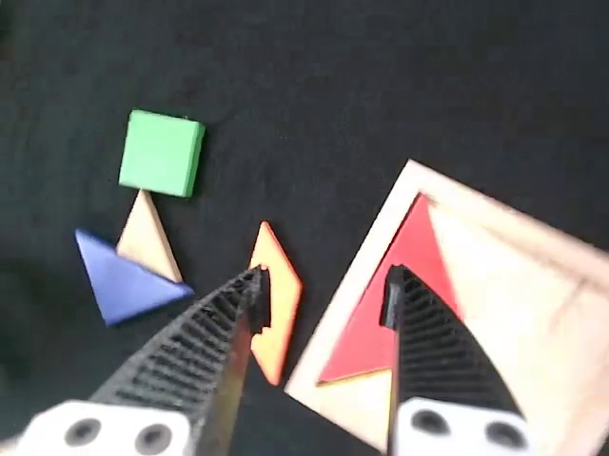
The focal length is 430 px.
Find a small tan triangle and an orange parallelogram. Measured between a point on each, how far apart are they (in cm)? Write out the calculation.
Small tan triangle: at (148, 237), depth ≈ 21.4 cm
Orange parallelogram: at (281, 329), depth ≈ 20.3 cm
Gap across the image ≈ 7.8 cm
Depth gap = 21.4 − 20.3 = 1.1 cm
Distance = √(gap across the image² + depth gap²) = √(7.8² + 1.1²) = 7.9 cm
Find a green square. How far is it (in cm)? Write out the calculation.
Pixel: (162, 152)
Edges: (153, 192), (168, 116)
Size in the image = √((168 − 153)² + (192 − 116)²) = 77 px
Physical size ≈ 3.7 cm
Depth = focal length × physical size ÷ size in the image = 430 × 3.7 ÷ 77 = 20.7 cm
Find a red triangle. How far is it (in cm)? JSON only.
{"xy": [366, 332], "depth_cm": 19.7}
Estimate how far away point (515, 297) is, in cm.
18.8
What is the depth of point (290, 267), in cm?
20.3
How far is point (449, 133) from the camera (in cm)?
19.0
